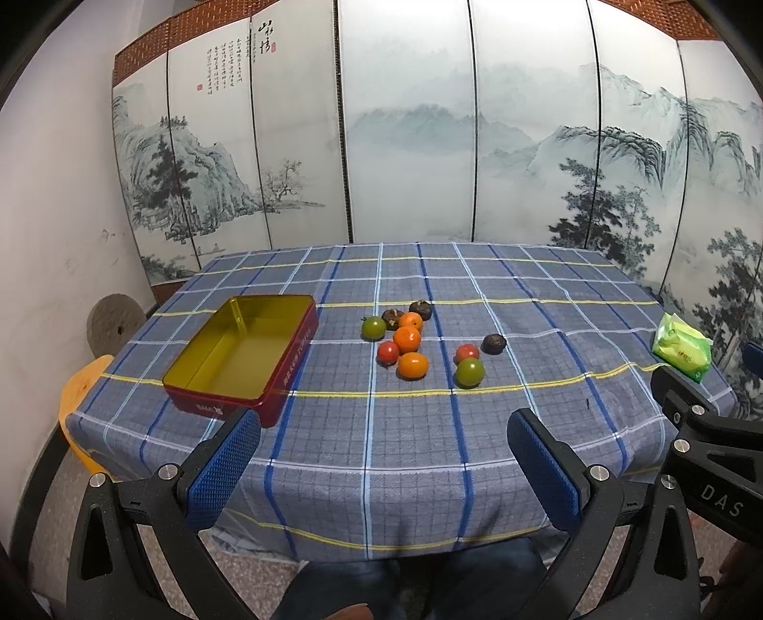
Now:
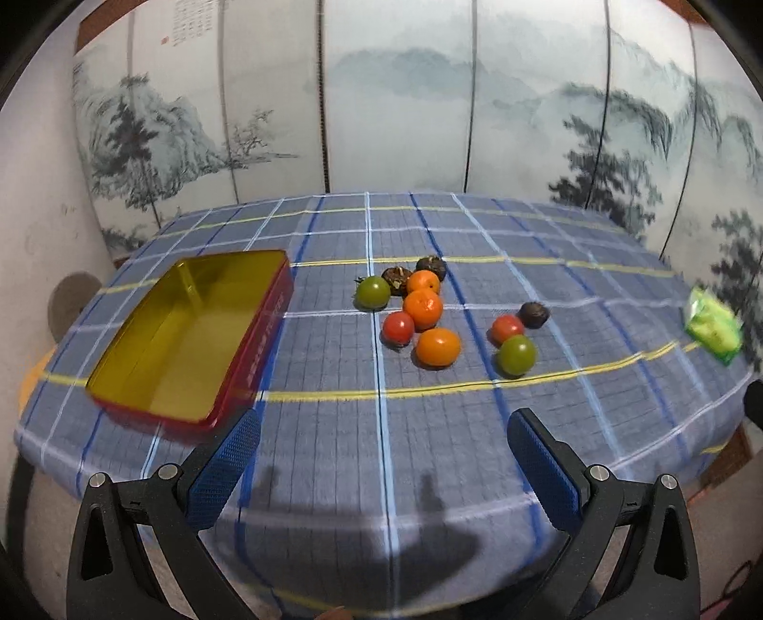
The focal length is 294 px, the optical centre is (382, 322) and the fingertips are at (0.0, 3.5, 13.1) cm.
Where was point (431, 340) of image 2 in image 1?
[408, 360]
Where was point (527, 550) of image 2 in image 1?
[460, 502]
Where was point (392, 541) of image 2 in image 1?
[366, 482]
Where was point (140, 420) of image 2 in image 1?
[207, 402]
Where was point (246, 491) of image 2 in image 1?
[277, 448]
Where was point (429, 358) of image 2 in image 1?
[405, 372]
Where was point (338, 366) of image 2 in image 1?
[345, 377]
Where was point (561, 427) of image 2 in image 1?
[497, 423]
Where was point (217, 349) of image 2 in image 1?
[260, 363]
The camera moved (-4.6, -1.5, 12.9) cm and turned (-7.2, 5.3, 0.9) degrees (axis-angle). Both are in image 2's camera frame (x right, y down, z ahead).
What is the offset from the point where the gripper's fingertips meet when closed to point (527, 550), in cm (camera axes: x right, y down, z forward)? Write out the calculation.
In image 1: (460, 502)
Lens distortion: too large to triangulate
Depth by eye ≈ 14.0 cm
Right of the camera ≈ 10.1 cm
Down from the camera ≈ 15.9 cm
From the fingertips = (right, down, depth) − fingertips = (10.1, 15.9, 14.0) − (0.0, 3.5, 13.1) = (10.1, 12.4, 0.9) cm
Between the fingers? no
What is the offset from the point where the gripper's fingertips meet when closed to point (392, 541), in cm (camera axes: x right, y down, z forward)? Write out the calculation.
In image 1: (366, 482)
Lens distortion: too large to triangulate
Depth by eye ≈ 15.3 cm
Right of the camera ≈ 0.7 cm
Down from the camera ≈ 14.3 cm
From the fingertips = (right, down, depth) − fingertips = (0.7, 14.3, 15.3) − (0.0, 3.5, 13.1) = (0.7, 10.8, 2.2) cm
Between the fingers? no
